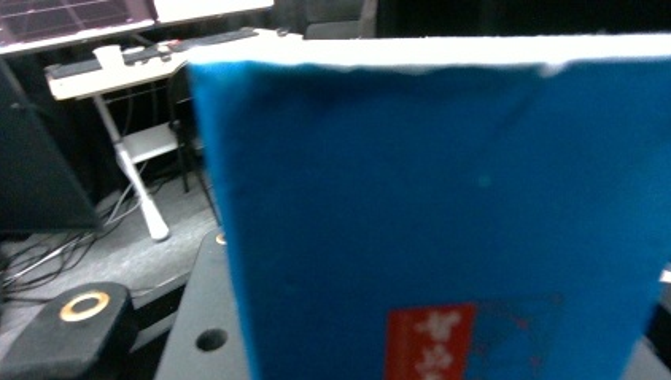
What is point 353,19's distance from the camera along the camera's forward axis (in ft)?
6.888

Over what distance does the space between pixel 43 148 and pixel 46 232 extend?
0.508m

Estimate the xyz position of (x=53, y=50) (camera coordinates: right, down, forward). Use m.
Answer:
(-1.168, -0.580, 1.408)

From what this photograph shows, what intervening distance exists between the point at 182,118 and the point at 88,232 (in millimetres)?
796

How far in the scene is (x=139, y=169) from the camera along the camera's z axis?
1.903 meters

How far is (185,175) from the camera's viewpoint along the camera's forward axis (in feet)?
6.629

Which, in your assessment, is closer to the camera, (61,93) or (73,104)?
(61,93)

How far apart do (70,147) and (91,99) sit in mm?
238

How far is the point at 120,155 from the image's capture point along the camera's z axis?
65.46 inches

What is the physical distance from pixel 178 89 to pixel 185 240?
26.98 inches

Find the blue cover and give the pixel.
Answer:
(442, 215)

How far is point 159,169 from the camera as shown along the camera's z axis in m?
2.014

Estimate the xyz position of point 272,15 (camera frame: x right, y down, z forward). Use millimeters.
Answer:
(-369, -1029, 2013)

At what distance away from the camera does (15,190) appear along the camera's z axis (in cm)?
140.1

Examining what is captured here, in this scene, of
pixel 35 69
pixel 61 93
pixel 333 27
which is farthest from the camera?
pixel 333 27

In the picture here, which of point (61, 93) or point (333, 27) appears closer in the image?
point (61, 93)

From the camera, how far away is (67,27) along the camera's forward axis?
1.398 m

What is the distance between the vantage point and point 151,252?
153.8cm
